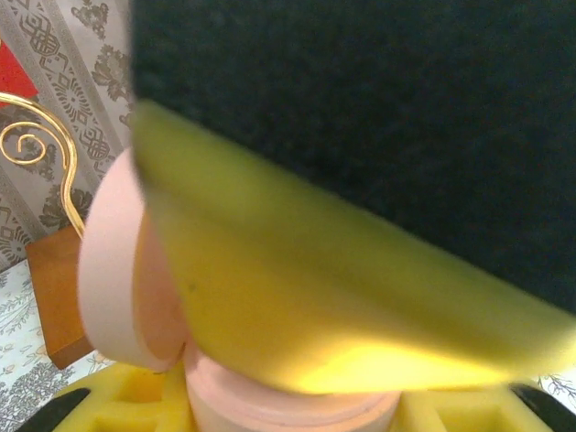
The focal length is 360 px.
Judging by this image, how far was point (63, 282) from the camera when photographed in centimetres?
34.0

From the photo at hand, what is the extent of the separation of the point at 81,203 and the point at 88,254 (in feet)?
1.662

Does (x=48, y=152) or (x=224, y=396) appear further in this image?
(x=48, y=152)

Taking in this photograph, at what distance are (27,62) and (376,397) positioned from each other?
20.24 inches

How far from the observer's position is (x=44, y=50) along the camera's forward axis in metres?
0.419

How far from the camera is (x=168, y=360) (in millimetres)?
57

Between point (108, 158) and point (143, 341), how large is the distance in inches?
20.39

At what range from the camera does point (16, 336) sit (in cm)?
31.5

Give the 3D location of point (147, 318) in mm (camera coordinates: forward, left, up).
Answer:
(49, 19, -14)

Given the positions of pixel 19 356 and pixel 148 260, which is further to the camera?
pixel 19 356

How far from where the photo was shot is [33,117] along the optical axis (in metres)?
0.396

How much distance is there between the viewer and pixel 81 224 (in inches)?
13.74

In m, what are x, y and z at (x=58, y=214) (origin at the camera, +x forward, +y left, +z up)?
(0.462, 0.298, 0.002)

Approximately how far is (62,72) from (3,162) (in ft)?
0.422

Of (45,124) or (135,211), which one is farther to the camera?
(45,124)

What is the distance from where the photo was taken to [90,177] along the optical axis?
48.6cm

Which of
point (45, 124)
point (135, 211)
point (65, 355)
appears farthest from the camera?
point (45, 124)

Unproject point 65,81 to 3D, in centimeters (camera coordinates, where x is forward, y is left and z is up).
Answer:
(44.2, 27.7, 16.8)

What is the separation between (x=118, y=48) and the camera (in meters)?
0.486

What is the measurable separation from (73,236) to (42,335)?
0.136 metres

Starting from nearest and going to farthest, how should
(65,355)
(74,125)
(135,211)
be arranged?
(135,211), (65,355), (74,125)

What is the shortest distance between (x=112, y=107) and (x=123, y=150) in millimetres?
61

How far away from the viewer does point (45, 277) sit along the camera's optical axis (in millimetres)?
353
